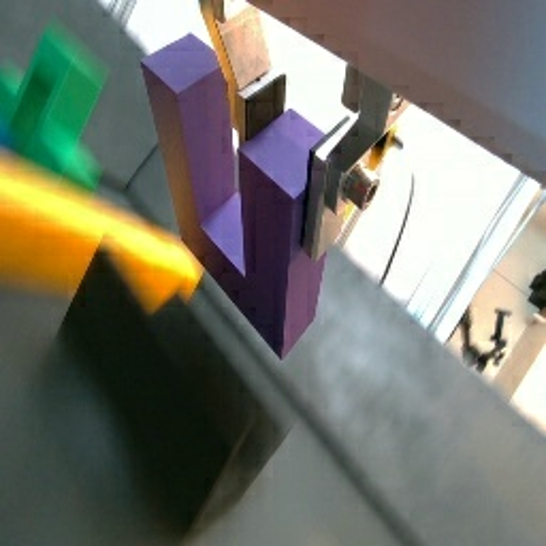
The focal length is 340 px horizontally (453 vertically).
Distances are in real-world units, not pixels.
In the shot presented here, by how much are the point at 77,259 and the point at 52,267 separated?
1.6 centimetres

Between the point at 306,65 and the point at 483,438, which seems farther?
the point at 306,65

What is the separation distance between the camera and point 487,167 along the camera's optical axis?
50.8cm

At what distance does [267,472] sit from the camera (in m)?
0.241

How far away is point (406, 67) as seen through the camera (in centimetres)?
6.8

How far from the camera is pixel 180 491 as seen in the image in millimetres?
151

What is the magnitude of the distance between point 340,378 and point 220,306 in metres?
0.161

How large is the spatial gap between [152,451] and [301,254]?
100 millimetres

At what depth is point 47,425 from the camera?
0.482ft

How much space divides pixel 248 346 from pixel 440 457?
22.9 cm

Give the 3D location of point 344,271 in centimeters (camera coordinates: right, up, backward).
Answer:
(11.2, 0.4, -48.1)

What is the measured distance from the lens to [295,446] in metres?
0.301

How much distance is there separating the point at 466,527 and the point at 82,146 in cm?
55.9

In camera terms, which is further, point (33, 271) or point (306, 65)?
point (306, 65)

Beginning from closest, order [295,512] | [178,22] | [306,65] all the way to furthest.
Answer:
[295,512] → [306,65] → [178,22]

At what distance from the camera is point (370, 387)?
389mm

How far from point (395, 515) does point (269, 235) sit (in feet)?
0.949

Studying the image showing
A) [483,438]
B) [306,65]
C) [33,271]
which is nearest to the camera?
[33,271]

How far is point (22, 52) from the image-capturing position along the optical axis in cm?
38.4

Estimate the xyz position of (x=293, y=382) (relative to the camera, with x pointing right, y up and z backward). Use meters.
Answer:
(0.031, -0.092, -0.382)

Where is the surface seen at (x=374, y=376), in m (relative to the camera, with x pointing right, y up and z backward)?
(0.128, -0.090, -0.397)

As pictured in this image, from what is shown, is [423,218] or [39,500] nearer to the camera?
[39,500]

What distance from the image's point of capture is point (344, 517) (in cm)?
27.0
